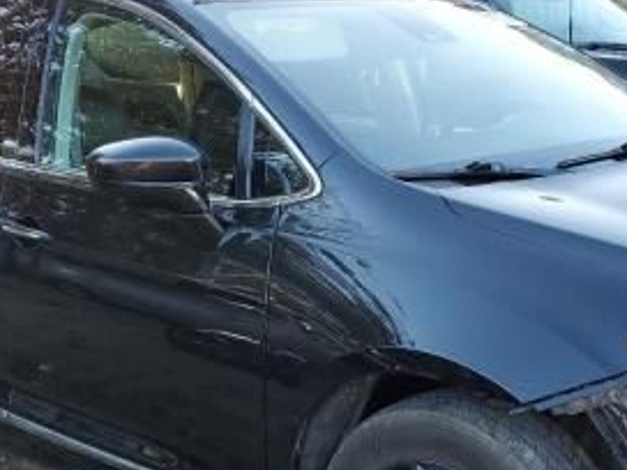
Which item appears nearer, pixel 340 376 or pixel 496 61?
pixel 340 376

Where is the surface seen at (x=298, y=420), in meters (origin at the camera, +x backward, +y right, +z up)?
(-3.21, -0.04, -0.49)

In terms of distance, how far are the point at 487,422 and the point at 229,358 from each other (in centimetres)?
82

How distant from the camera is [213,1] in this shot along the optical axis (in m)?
3.70

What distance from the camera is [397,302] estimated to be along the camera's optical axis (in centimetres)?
295

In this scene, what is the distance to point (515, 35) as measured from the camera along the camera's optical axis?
173 inches

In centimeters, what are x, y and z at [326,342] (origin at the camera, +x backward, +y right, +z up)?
(-310, 3, -27)

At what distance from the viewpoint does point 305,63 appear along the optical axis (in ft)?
11.6

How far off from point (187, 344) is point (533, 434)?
1094 millimetres

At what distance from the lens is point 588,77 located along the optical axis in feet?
14.0

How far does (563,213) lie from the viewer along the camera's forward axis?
9.75 feet

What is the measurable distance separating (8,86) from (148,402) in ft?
3.94

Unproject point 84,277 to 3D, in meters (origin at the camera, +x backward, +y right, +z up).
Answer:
(-3.71, -0.69, -0.13)

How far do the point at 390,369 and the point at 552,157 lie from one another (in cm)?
90

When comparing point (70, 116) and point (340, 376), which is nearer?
point (340, 376)

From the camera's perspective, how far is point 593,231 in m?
2.85

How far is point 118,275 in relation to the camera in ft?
11.8

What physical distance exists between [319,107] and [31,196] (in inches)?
41.9

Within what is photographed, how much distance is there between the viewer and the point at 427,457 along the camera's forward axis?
2904 millimetres

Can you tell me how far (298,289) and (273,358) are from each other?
211 millimetres

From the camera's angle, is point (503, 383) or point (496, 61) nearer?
point (503, 383)
